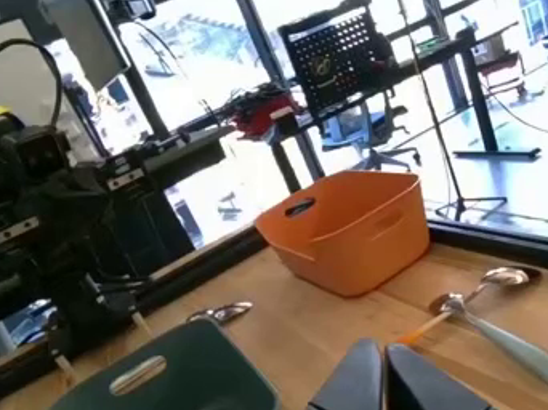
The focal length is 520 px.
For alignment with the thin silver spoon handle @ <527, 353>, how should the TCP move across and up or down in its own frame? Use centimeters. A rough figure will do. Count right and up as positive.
+12, -12

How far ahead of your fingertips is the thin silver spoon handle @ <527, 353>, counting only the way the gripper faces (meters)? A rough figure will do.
0.22

